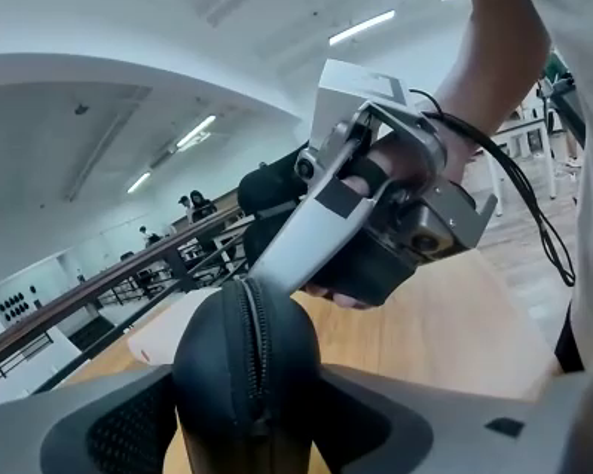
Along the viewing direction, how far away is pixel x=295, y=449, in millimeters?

80 millimeters

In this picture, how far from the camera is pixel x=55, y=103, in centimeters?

156.9 centimeters

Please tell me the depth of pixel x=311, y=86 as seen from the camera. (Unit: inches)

163.6 inches

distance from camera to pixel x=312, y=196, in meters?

0.119 meters

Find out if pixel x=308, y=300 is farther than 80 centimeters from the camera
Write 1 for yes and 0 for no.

0

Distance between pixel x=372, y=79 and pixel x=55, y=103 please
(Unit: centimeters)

359.0 centimeters

